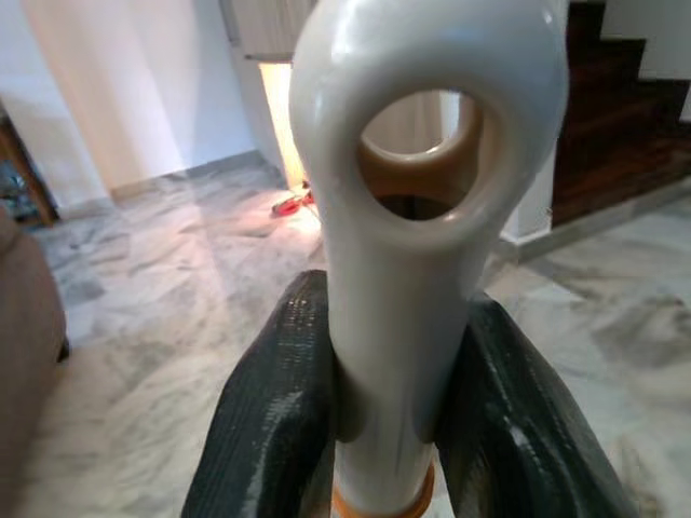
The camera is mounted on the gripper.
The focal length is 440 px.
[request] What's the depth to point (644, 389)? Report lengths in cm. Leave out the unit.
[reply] 94.9
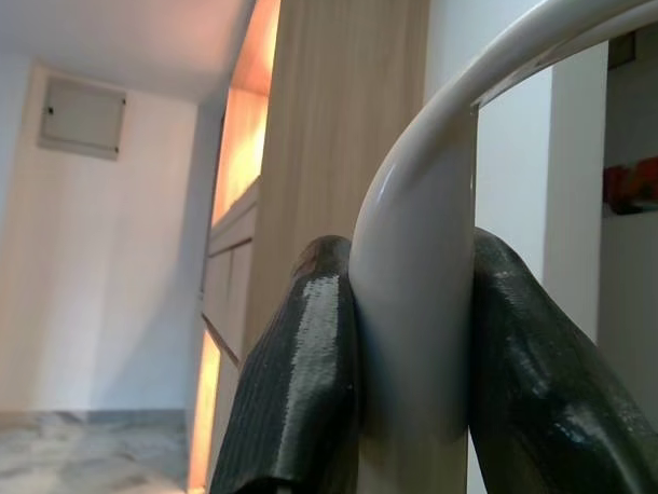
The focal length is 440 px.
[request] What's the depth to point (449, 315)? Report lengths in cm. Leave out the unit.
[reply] 6.9
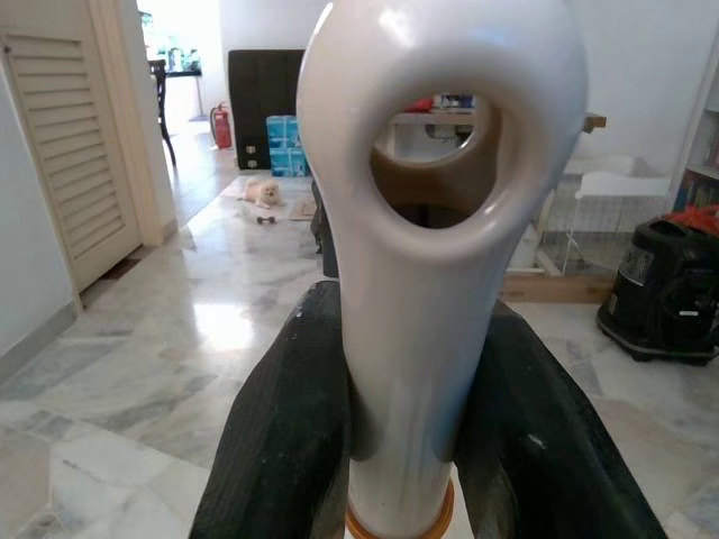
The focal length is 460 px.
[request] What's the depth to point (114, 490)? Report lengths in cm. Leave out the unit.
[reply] 95.9
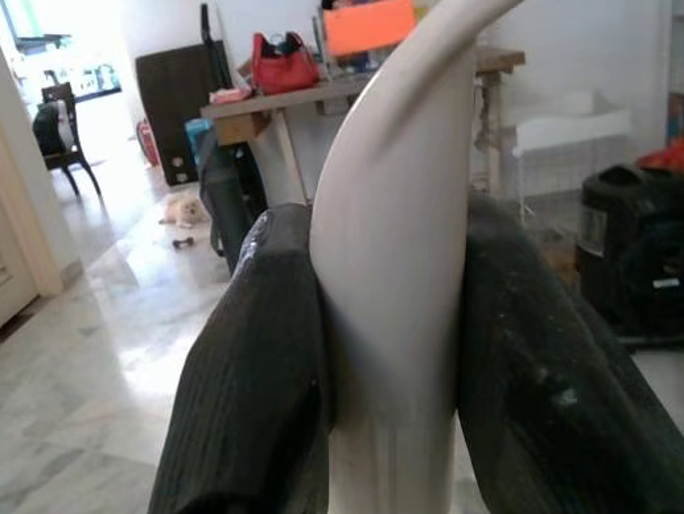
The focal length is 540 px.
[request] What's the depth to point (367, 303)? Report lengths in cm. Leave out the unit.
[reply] 6.9
